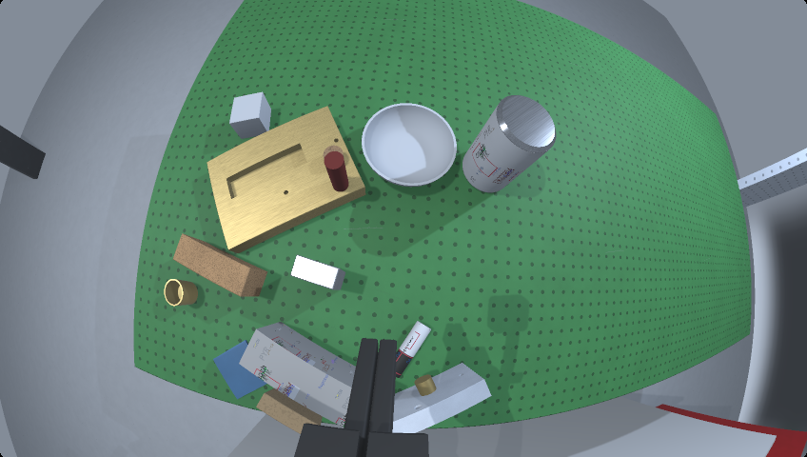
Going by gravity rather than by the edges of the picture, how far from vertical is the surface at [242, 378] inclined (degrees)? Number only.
90
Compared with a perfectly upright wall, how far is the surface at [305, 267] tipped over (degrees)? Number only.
90
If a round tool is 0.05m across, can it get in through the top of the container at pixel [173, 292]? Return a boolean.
false
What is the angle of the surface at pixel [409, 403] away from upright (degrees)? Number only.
0
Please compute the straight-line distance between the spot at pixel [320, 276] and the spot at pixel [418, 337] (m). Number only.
0.12
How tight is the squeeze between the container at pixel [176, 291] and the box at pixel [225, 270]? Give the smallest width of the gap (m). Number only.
0.02
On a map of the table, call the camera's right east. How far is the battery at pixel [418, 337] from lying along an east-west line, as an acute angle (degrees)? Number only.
57
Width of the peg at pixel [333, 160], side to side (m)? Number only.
0.02
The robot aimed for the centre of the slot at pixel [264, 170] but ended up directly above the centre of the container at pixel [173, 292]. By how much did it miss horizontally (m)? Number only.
0.18
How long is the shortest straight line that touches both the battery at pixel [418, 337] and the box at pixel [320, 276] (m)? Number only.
0.09
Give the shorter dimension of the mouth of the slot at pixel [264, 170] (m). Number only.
0.03
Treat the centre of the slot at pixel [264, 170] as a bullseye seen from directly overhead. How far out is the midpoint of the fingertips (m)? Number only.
0.21
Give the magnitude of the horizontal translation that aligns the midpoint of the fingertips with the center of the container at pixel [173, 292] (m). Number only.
0.24
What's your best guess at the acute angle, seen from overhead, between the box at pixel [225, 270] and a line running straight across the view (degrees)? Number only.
19
